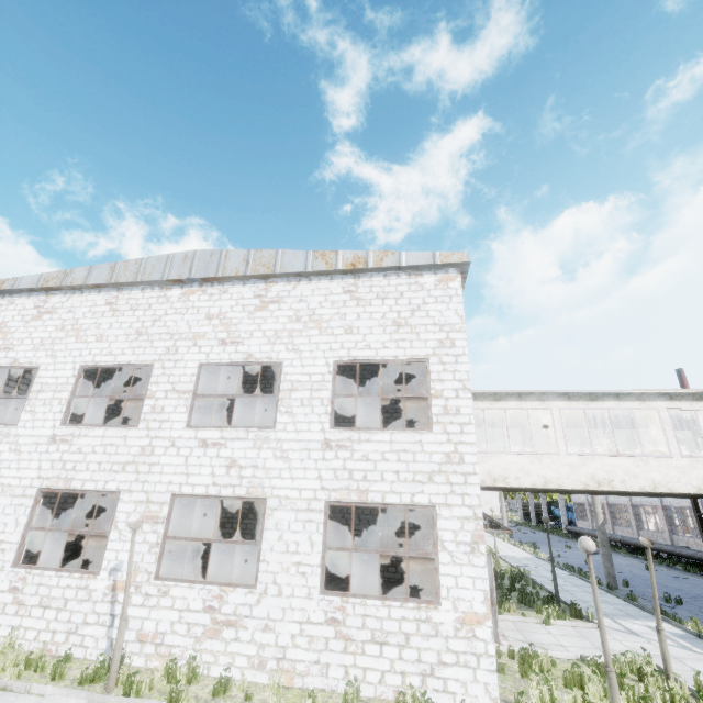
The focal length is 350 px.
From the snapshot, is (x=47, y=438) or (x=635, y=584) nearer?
(x=47, y=438)

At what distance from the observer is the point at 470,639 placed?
780cm

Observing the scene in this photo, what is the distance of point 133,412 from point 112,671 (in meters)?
16.4

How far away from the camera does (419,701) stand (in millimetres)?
6996

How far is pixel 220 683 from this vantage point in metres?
7.63

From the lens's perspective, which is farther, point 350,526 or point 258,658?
point 350,526

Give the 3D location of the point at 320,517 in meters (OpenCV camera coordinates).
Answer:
(-0.82, 4.36, 9.20)

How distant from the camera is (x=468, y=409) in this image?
9.66 m

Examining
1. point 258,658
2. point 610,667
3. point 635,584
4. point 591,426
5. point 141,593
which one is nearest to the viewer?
point 610,667

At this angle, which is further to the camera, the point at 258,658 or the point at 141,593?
the point at 141,593

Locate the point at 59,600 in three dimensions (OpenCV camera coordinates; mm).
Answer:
(-7830, 6680, 9438)

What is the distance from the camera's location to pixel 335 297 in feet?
38.2

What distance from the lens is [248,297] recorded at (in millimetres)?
12195

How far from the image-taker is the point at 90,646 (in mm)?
8914

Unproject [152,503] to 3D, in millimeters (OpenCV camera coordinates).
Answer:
(-5690, 4342, 10031)

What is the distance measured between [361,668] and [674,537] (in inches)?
1333

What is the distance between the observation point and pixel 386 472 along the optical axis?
369 inches

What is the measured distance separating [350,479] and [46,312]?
13194 mm

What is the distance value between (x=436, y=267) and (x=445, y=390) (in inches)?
161

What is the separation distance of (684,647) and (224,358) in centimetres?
1726

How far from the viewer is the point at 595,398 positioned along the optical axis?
11.7 metres

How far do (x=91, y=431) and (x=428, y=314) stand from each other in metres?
11.3

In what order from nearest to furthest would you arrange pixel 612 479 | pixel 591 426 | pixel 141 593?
pixel 141 593 → pixel 612 479 → pixel 591 426
